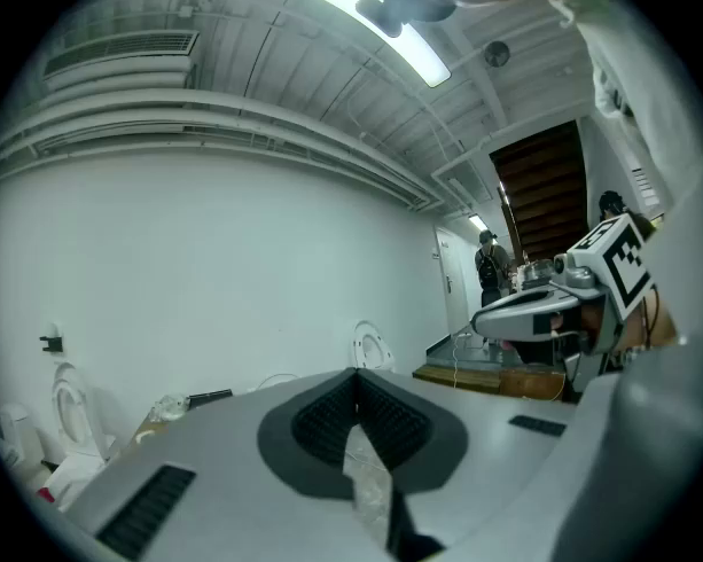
| the point at 271,153 depth | 1.21 metres |
| the point at 216,321 compared to the point at 479,376, nearer | The point at 216,321 |
| true distance the point at 245,322 to the point at 479,376 | 2.19 metres |
| Euclidean distance the point at 271,153 to the point at 216,321 | 1.40 metres |
